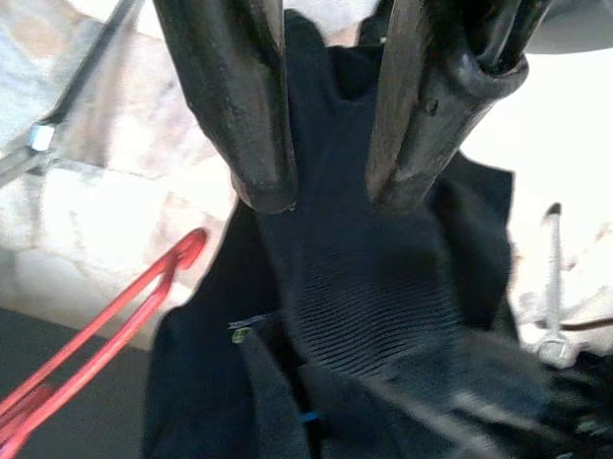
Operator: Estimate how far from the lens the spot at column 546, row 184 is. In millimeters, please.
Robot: Estimated at 906 mm.
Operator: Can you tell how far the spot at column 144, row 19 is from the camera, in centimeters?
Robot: Close to 76.5 cm.
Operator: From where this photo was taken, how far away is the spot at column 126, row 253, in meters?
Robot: 1.027 m or so.
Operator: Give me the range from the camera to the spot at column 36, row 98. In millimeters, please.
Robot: It's roughly 764 mm from the lens.
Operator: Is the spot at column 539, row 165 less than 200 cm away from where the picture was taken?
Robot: yep
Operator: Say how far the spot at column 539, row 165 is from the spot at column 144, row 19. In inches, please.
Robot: The distance is about 34.9 in.
